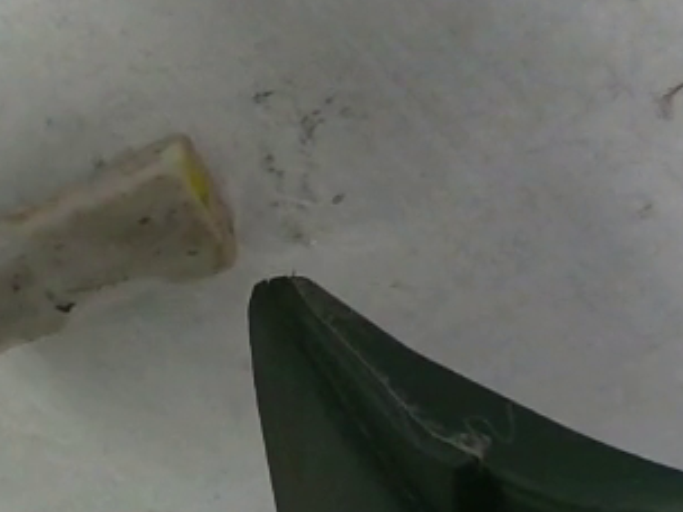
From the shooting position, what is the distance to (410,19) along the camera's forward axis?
14.4 centimetres

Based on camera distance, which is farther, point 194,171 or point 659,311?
point 659,311

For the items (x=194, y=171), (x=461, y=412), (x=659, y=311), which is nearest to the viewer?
(x=461, y=412)

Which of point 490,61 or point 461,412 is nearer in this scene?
point 461,412

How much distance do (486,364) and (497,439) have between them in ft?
0.300

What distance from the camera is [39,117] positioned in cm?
14.5

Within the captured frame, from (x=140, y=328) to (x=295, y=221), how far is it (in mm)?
34

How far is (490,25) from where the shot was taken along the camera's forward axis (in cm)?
14.6

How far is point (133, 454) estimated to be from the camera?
7.25 inches

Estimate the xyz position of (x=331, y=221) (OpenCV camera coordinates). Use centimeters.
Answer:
(-0.2, -0.6, 16.1)

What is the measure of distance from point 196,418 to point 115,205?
5.2 cm

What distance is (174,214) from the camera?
14.5cm

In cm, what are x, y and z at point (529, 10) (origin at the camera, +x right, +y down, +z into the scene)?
(2.6, -3.5, 14.5)

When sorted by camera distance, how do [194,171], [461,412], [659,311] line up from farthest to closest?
1. [659,311]
2. [194,171]
3. [461,412]

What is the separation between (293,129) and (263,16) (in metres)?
0.019

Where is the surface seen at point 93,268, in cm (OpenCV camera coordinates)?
(-3.7, 0.2, 14.5)

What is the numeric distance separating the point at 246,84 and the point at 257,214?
23 millimetres

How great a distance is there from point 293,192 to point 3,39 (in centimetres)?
5.1

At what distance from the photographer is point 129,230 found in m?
0.144

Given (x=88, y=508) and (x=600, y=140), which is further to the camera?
(x=88, y=508)

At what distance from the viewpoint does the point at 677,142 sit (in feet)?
0.523

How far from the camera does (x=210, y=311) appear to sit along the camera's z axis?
0.168 metres

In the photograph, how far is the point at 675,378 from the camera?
18.4cm
